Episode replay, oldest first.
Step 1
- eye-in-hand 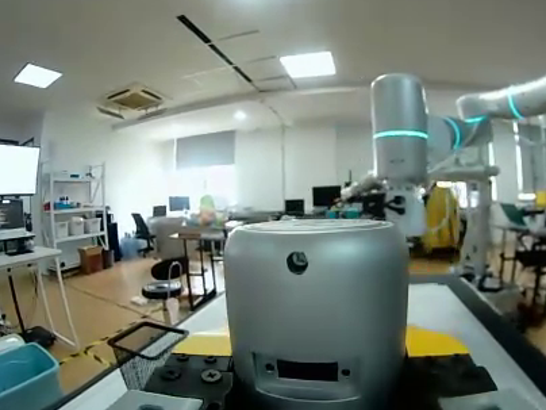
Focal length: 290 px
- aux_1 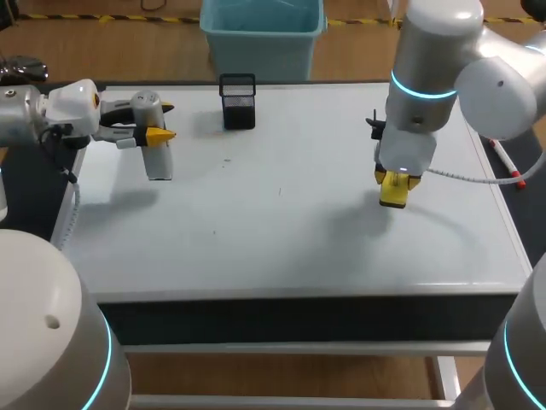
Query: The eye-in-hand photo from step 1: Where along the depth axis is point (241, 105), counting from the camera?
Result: about 14.5 feet
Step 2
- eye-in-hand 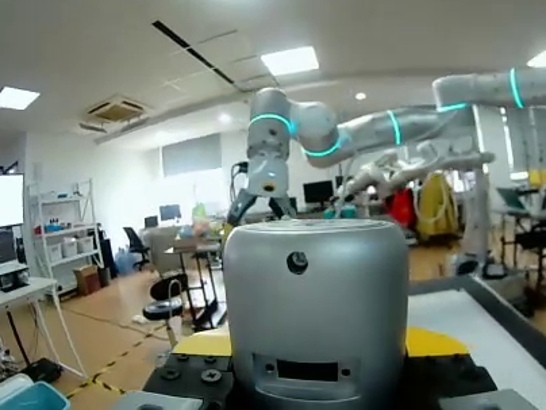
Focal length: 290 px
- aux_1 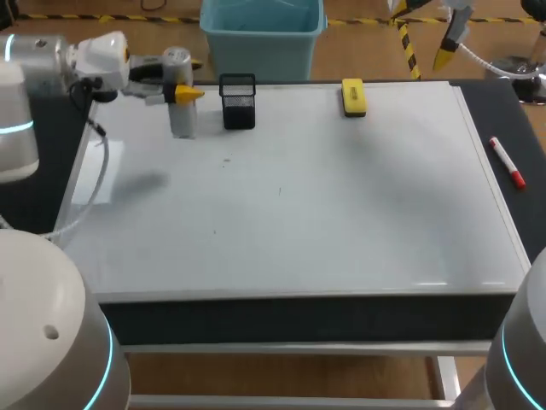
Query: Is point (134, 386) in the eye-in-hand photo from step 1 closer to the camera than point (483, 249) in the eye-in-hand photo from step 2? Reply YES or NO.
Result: YES
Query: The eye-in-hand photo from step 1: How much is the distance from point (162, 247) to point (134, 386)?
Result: about 15.2 feet
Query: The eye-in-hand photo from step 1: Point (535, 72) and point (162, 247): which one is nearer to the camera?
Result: point (535, 72)
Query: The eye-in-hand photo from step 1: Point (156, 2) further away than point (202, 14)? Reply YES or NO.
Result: NO
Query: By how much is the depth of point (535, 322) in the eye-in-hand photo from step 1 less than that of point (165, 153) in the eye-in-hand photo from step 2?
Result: 13.2 feet
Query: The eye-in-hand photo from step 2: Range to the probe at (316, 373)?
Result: about 0.2 feet
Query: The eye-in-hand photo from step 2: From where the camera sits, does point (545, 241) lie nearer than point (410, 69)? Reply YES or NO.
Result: YES
